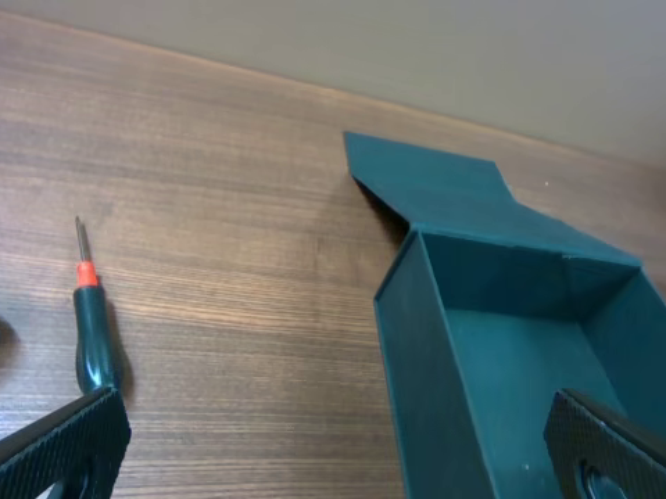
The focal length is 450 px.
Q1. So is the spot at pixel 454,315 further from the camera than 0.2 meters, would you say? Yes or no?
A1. yes

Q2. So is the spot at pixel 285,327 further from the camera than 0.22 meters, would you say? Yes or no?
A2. yes

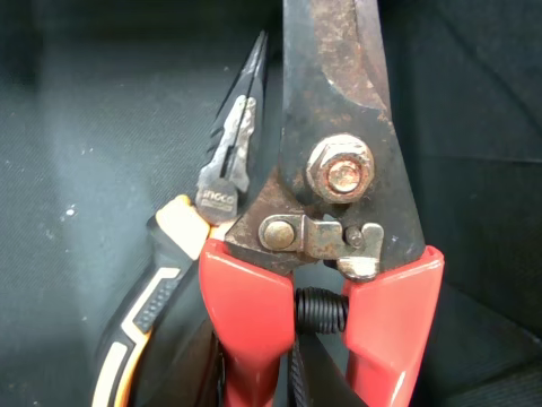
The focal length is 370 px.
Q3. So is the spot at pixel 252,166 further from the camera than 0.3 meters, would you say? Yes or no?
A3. no

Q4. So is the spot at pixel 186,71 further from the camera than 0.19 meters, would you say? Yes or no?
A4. no

